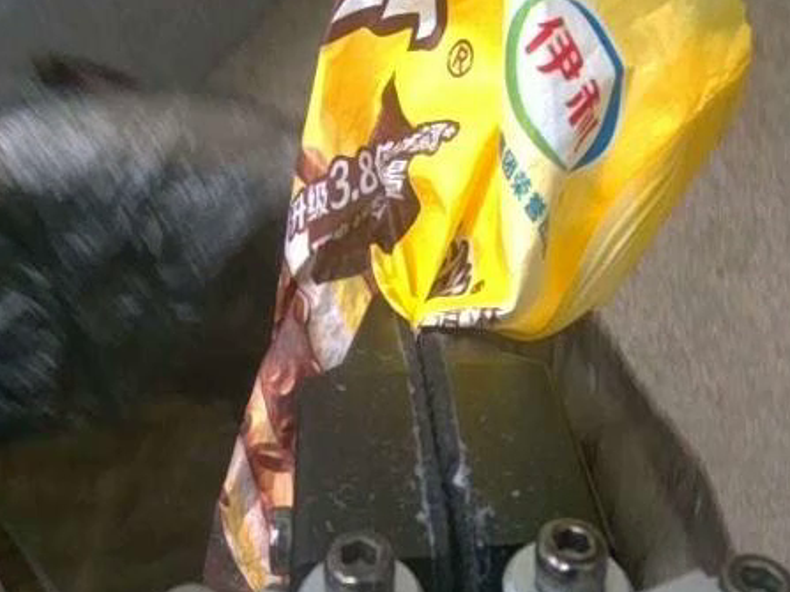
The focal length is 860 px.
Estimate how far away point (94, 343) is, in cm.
21.3
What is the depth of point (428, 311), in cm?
13.6
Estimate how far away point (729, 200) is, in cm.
56.0
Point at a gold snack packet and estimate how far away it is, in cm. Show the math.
Pixel: (470, 142)
Endpoints: (312, 99), (606, 297)
Span in the image = sqrt((606 - 312)^2 + (297 - 99)^2) = 354 px
Actual span ≈ 5.5 cm
Distance from the camera = focal length * actual span / span in the image = 860 * 5.5 / 354 = 13.4 cm
